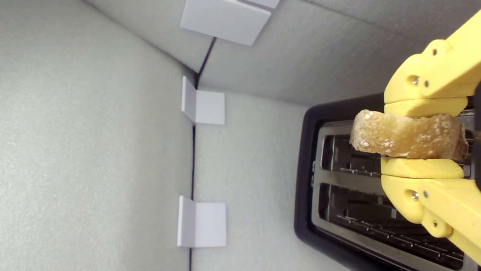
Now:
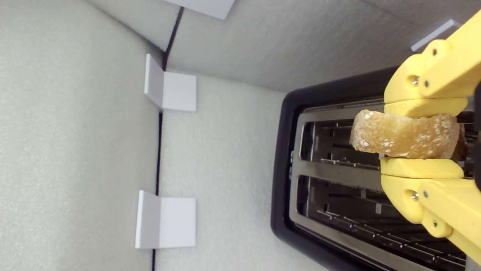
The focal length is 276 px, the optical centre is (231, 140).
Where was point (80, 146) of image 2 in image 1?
[136, 159]
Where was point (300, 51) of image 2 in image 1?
[319, 69]
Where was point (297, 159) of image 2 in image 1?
[319, 168]
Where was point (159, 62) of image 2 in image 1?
[192, 82]
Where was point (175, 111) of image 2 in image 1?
[206, 125]
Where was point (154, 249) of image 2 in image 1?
[190, 248]
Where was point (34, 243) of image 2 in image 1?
[104, 238]
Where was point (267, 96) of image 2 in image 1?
[288, 109]
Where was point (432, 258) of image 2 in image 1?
[438, 255]
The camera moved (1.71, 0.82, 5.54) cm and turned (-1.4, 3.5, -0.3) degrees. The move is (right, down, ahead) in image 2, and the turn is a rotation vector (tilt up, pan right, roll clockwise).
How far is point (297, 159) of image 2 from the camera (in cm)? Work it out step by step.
Same point in image 1: (319, 168)
Lens distortion: small
Corrected for the turn = (319, 168) rotated by (1.4, -3.5, 0.3) degrees = (300, 161)
Parallax in x = 300 - 297 = 3 px, too small to triangulate
Estimated depth ≈ 39.9 cm
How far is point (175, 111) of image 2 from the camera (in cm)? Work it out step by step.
Same point in image 1: (206, 125)
Lens distortion: small
Corrected for the turn = (206, 125) rotated by (1.4, -3.5, 0.3) degrees = (189, 118)
Parallax in x = 189 - 175 = 14 px
Pixels from centre = 189 - 231 = -42 px
Depth = (focal length · move right - pixels from centre · move ahead) / parallax = (276 · 1.71 - (-42) · 5.54) / 14 = (471.96 - (-232.68)) / 14 = 704.64 / 14 = 50.3 cm
